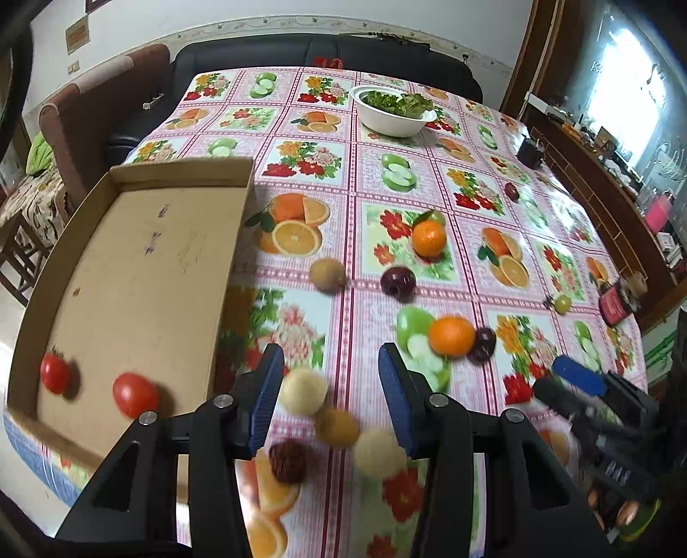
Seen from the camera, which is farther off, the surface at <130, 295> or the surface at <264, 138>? The surface at <264, 138>.
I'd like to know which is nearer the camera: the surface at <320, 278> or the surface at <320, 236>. The surface at <320, 278>.
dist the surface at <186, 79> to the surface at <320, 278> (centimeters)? About 162.0 cm.
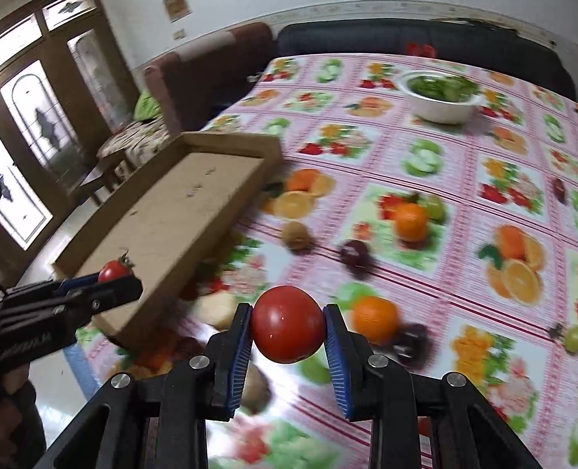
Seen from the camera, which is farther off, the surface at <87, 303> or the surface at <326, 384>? The surface at <326, 384>.
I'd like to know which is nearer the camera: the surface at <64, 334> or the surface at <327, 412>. The surface at <64, 334>.
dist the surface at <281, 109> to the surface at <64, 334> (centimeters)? About 48.8 cm.
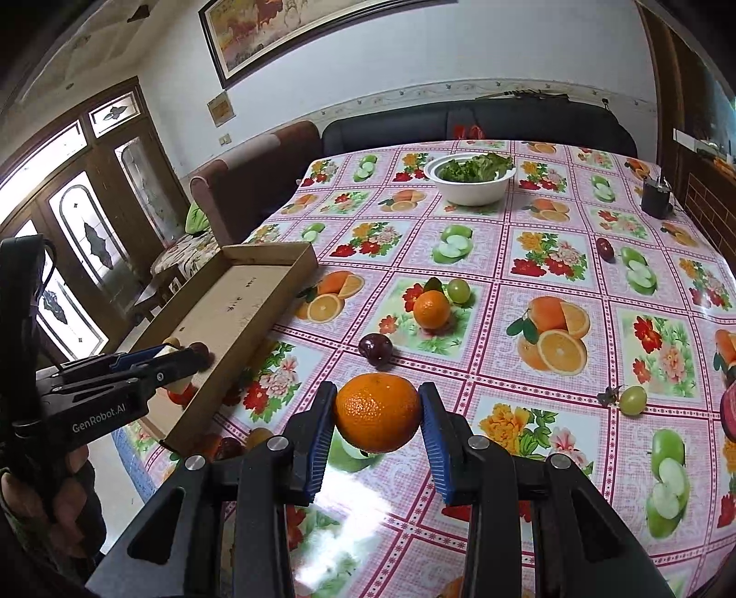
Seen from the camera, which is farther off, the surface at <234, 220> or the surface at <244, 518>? The surface at <234, 220>.
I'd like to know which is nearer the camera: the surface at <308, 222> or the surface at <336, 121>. The surface at <308, 222>.
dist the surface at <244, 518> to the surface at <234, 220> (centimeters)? About 156.8 cm.
